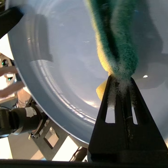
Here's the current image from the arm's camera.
Question: Please give distance of the spot at (49, 135) from the spot at (45, 127). Use meters. Number only.
Answer: 0.033

Question: What's the distance from my viewpoint to the spot at (80, 155)? Use meters. Number only.
Answer: 0.461

Question: Say whether the spot at (26, 153) sits closer to the lens than the spot at (49, 135) does. (yes/no)
Answer: no

Question: Could you check which is nearer to the camera, the spot at (45, 127) or the spot at (22, 149)?
Answer: spot at (45, 127)

